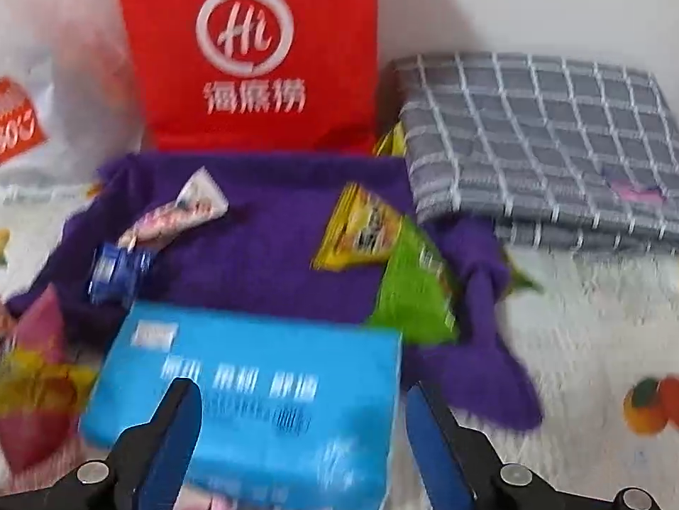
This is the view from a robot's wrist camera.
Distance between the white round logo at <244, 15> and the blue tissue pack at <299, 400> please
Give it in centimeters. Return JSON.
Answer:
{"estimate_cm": 30.3}
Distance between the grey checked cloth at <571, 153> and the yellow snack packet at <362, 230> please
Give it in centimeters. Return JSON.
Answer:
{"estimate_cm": 23.8}
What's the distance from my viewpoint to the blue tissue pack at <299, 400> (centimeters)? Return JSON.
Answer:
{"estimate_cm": 19.4}
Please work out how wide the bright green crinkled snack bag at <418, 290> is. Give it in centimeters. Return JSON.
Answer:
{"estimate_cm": 4.5}
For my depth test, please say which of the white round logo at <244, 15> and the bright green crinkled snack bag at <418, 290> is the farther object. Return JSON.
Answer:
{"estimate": "white round logo"}
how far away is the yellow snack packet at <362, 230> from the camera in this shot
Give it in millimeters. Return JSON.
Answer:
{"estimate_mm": 306}
